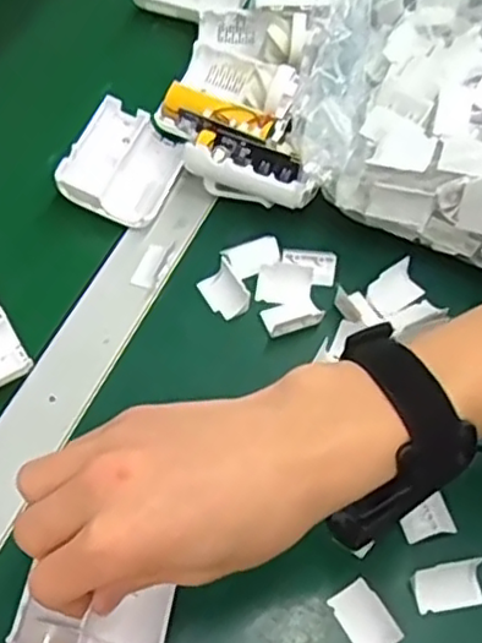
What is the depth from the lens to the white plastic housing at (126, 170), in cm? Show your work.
Opposite edges: (147, 113), (92, 212)
True size parallel to the image plane: about 7.6 cm
Size in pixels = sqrt((147 - 92)^2 + (212 - 113)^2) = 113 px
Focal length: about 750 px
Distance from the camera = focal length * true size / size in pixels = 750 * 7.6 / 113 = 50.4 cm
